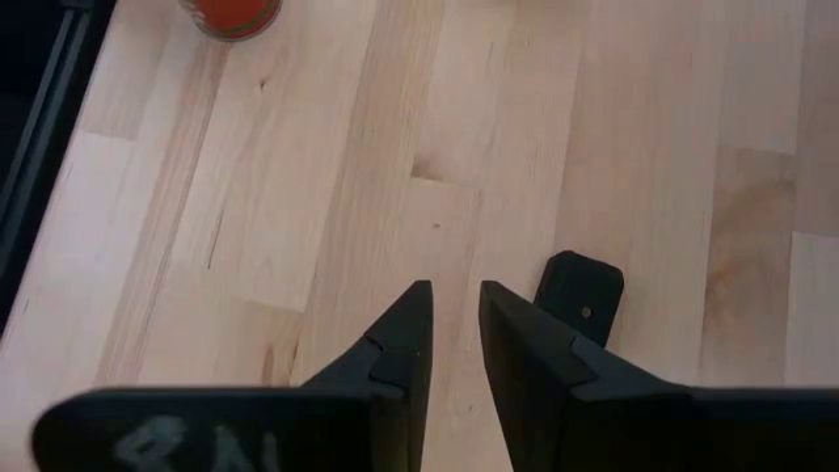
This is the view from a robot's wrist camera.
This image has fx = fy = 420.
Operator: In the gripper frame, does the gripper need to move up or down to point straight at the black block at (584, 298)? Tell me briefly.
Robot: It's down in the gripper's frame.
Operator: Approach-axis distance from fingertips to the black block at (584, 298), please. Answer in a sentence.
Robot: The along-axis distance from the fingertips to the black block at (584, 298) works out to 11.1 cm.
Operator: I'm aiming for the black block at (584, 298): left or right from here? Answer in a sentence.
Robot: The black block at (584, 298) is positioned to the gripper's right.
